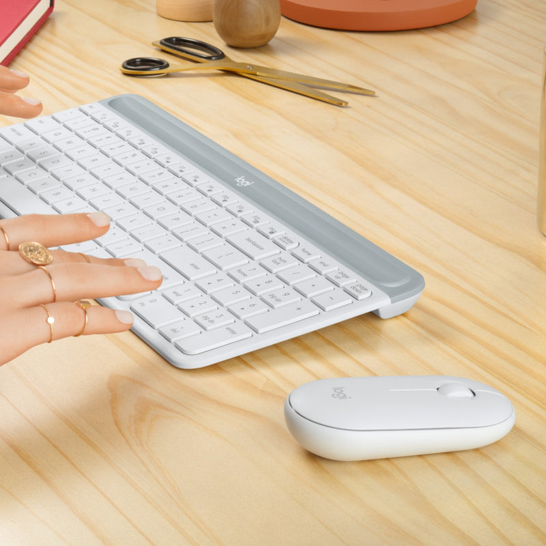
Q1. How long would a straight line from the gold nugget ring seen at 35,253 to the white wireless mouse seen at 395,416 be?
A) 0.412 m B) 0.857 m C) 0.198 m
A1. C)

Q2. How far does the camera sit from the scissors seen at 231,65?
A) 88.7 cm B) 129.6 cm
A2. A)

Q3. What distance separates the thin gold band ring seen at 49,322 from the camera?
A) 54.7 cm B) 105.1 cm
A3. A)

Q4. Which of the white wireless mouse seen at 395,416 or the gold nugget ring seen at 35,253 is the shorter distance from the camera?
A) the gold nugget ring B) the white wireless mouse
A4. B)

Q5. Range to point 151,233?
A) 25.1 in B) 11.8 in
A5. A)

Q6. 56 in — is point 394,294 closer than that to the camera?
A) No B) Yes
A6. B)

